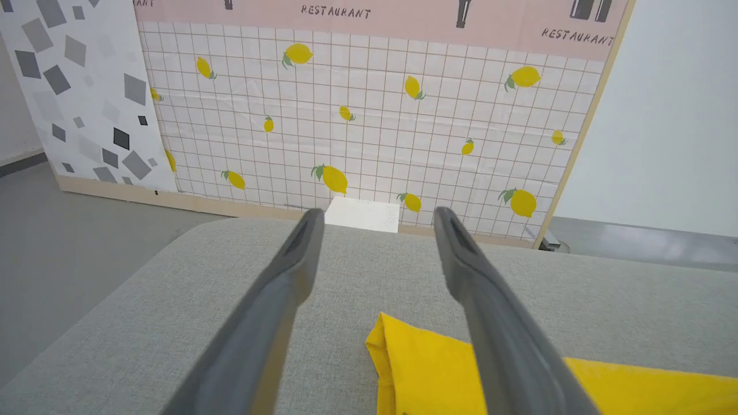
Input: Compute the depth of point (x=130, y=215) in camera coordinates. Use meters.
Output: 1.021
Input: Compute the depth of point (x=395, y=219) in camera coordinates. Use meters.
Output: 0.844
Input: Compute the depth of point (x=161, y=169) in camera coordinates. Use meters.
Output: 0.980
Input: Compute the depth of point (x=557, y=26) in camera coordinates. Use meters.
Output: 0.655
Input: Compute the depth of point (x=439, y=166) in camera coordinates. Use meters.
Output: 0.850
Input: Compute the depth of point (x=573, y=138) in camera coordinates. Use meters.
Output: 0.762
